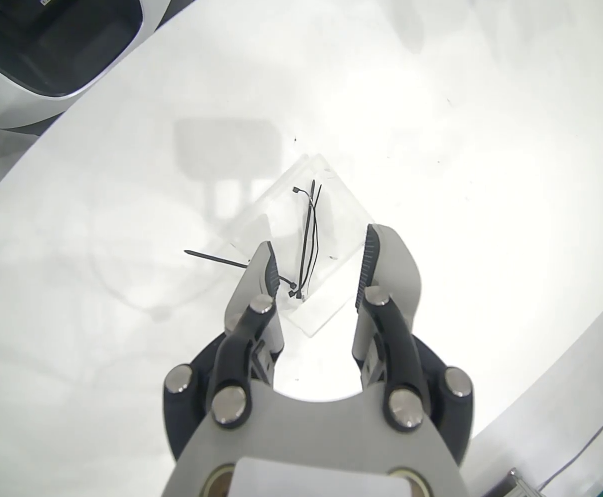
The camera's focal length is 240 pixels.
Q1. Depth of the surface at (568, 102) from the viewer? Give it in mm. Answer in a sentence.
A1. The camera sees the surface at (568, 102) at a depth of 208 mm.

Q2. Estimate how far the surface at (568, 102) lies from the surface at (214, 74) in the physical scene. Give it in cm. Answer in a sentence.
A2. The 3D distance between the surface at (214, 74) and the surface at (568, 102) comes to 34.3 cm.

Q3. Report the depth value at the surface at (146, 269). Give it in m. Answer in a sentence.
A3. From the lens, the surface at (146, 269) is about 0.183 m away.

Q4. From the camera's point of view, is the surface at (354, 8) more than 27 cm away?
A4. nope

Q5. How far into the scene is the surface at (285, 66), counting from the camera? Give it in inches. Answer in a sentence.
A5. From where the picture was taken, the surface at (285, 66) is about 6.3 in away.

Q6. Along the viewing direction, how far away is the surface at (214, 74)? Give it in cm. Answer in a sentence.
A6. The range from the camera to the surface at (214, 74) is 15.3 cm.

